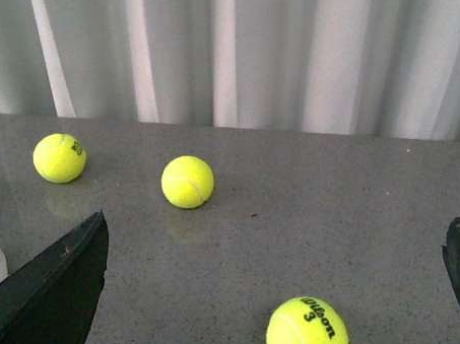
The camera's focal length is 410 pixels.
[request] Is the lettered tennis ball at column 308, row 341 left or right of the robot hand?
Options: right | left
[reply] right
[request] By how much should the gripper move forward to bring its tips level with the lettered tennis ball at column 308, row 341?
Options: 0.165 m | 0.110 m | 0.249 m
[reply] 0.110 m
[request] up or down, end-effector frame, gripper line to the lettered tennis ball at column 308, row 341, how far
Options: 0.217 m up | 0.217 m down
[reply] 0.217 m down
